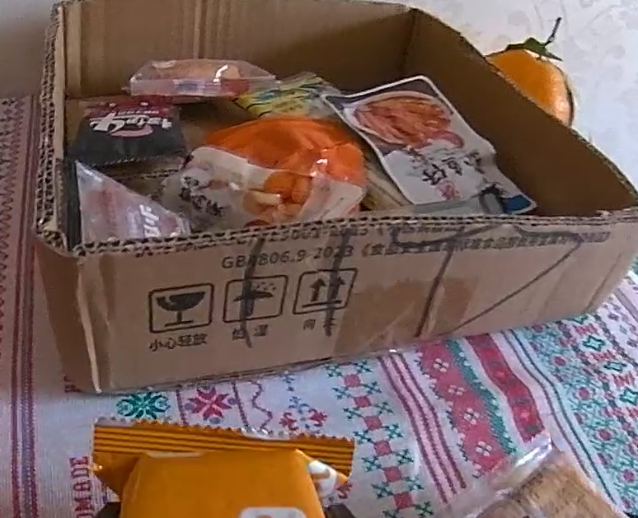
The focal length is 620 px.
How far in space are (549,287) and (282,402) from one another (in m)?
0.124

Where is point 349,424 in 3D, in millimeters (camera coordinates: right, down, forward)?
(12, 59, 217)

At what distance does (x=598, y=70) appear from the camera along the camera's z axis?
53.4 cm

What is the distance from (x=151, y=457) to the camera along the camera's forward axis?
13.7cm

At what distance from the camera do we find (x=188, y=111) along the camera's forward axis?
1.136ft

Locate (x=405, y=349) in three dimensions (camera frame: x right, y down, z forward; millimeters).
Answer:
(35, 36, 245)

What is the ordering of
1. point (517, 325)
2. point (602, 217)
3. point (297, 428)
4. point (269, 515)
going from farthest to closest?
point (517, 325)
point (602, 217)
point (297, 428)
point (269, 515)

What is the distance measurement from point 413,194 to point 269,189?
7.7 centimetres

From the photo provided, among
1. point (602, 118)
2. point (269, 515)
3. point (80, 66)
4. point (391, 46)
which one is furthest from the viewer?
point (602, 118)

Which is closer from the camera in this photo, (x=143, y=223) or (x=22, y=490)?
(x=22, y=490)

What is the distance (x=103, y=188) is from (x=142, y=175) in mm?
72

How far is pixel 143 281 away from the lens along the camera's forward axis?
0.173 m

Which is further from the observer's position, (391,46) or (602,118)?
(602,118)

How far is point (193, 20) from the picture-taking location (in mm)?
366

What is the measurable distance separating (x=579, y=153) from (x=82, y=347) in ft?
0.824

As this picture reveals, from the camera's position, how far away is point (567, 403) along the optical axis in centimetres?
24.7

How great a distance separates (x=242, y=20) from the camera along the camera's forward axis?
0.378 metres

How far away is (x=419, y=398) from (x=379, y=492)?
4.7 cm

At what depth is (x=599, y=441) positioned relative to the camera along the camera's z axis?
0.234 metres

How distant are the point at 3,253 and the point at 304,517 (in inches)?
7.96

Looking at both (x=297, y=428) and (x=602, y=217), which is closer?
(x=297, y=428)

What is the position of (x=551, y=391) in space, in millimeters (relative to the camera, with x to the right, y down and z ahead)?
(102, 53, 248)

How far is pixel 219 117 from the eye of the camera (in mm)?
351
